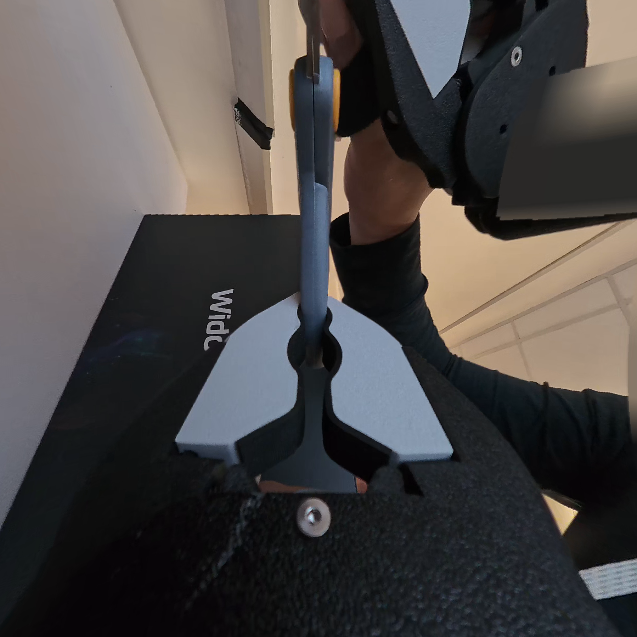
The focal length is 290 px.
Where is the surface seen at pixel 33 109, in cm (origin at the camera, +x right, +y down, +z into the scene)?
(-24.4, -17.9, 24.5)

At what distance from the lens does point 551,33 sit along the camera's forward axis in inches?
4.36

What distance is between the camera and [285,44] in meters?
0.448

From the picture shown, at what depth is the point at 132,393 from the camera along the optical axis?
270mm

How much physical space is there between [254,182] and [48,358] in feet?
1.758

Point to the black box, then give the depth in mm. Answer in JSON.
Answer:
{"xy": [152, 313], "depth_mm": 330}

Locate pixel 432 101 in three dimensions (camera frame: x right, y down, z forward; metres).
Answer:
(0.041, -0.079, 0.105)

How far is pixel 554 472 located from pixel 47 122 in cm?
61.2

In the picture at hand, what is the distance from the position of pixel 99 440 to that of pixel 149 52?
55.0 centimetres

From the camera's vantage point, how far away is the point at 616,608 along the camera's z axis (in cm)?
20.6

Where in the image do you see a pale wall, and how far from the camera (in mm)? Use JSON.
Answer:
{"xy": [49, 166], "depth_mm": 259}

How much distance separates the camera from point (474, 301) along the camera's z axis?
5.109 ft

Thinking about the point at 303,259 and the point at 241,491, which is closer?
the point at 241,491

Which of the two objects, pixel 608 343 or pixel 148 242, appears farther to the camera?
pixel 608 343

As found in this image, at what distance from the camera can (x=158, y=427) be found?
2.63 inches

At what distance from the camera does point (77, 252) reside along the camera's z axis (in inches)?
11.44

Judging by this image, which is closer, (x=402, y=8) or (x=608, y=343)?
(x=402, y=8)

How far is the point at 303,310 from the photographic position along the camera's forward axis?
112 mm

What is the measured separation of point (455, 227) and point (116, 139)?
889 millimetres
